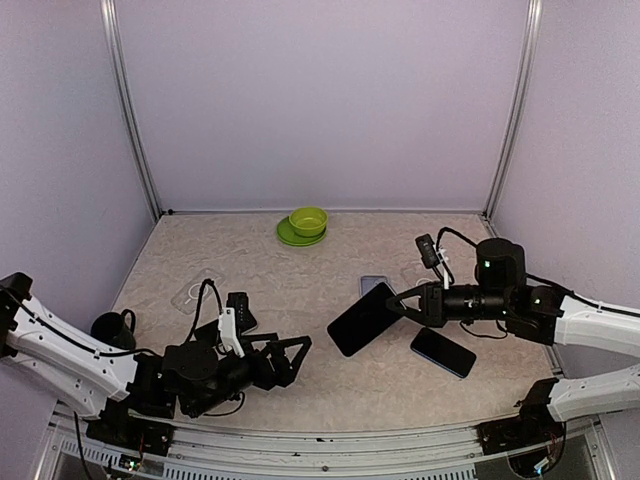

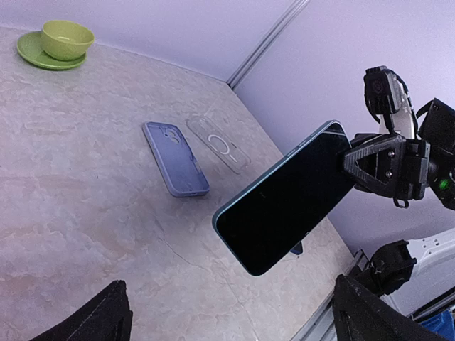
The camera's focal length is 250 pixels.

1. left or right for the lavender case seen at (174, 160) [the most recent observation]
left
